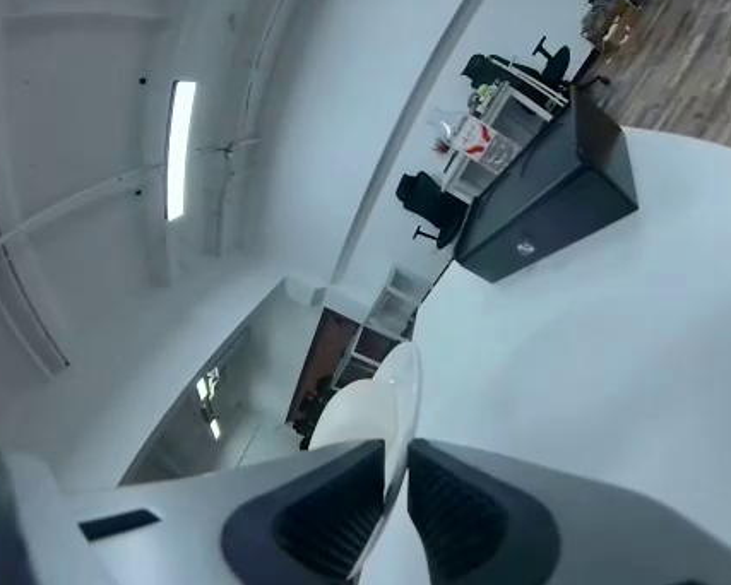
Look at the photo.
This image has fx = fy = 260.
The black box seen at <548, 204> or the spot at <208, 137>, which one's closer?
The closer one is the black box seen at <548, 204>.
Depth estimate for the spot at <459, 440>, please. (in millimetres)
It's roughly 252 millimetres from the lens.
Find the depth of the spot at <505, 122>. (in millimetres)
I'd say 2175 millimetres.
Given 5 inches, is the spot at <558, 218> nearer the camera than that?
No.
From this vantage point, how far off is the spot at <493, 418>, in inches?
That's 9 inches.
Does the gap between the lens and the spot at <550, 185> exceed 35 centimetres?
No.
